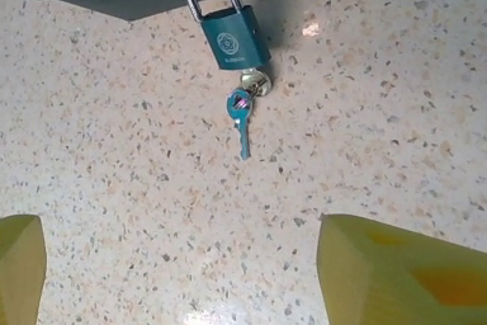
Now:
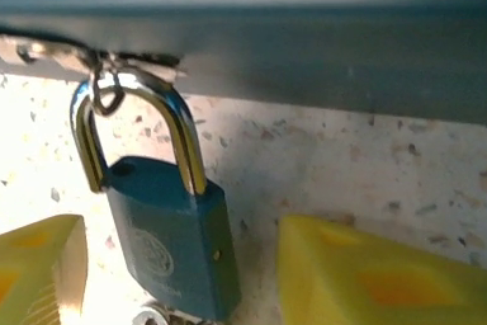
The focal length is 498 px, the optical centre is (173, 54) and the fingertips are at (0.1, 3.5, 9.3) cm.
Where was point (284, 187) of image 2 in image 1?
[284, 14]
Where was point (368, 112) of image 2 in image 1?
out of view
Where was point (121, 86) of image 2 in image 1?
out of view
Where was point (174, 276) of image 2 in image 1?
[239, 50]
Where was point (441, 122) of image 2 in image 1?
out of view
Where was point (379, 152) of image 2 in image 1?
out of view
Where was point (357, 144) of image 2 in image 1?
out of view
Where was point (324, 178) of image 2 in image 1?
[299, 3]
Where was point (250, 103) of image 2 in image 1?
out of view
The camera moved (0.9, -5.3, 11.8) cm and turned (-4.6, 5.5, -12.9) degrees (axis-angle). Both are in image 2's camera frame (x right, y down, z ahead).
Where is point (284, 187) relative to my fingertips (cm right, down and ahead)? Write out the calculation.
Match in image 1: (284, 14)
Lens distortion: small
With the camera's turn undone = (284, 14) rotated by (4.6, -5.5, 12.9) degrees = (246, -5)
Parallax in y = -5 − 187 = -192 px
Pixels from centre = -5 − 54 = -59 px
Depth = (focal length × move down − pixels from centre × move ahead) ÷ parallax = (498 × (-5.3) − (-59) × 11.8) ÷ (-192) = (-2639.4 − (-696.2)) ÷ (-192) = -1943.2 ÷ (-192) = 10.1 cm
Right of the camera = (x − centre x) × depth ÷ focal length = (284 − 173) × 10.1 ÷ 498 = 2.3 cm
Down from the camera = (y − centre y) × depth ÷ focal length = (187 − 54) × 10.1 ÷ 498 = 2.7 cm
From the fingertips = (right, down, depth) − fingertips = (2.3, 2.7, 10.1) − (0.1, 3.5, 9.3) = (2.2, -0.8, 0.8) cm
Between the fingers? maybe
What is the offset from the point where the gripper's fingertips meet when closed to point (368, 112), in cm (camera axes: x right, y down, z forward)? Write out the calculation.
Match in image 1: out of view, so can't triangulate
Depth by eye ≈ 9.4 cm
Right of the camera = (x − centre x) × depth ÷ focal length = (368 − 173) × 9.4 ÷ 498 = 3.7 cm
Down from the camera = (y − centre y) × depth ÷ focal length = (112 − 54) × 9.4 ÷ 498 = 1.1 cm
From the fingertips = (right, down, depth) − fingertips = (3.7, 1.1, 9.4) − (0.1, 3.5, 9.3) = (3.6, -2.4, 0.1) cm
Between the fingers? no
